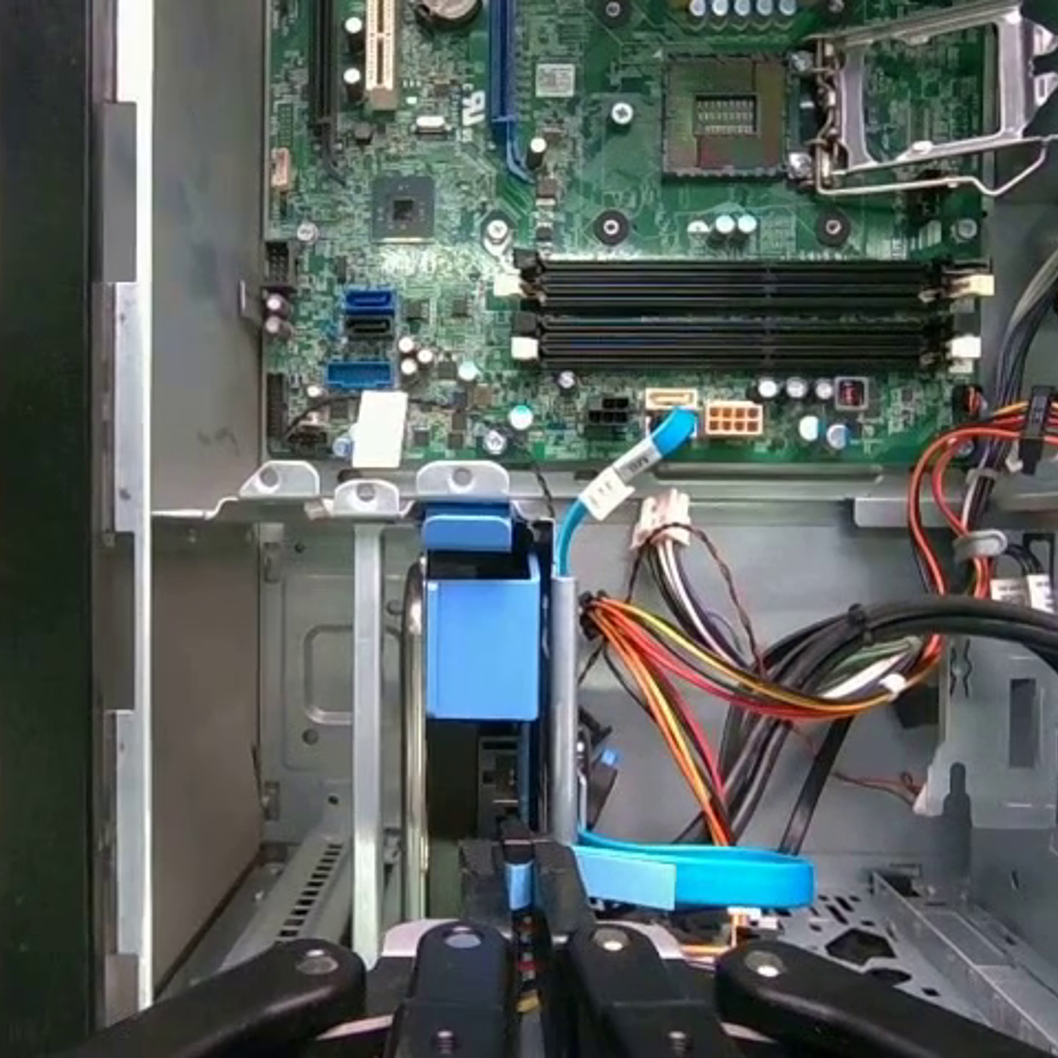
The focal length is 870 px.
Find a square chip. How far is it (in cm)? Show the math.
Pixel: (726, 104)
Edges: (664, 116), (785, 116)
Size in the image = 785 - 664 = 121 px
Real size: about 4.1 cm
Depth = focal length * real size / size in the image = 870 * 4.1 / 121 = 29.5 cm
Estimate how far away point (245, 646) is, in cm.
30.2
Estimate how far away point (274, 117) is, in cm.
30.6
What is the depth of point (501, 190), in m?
0.303
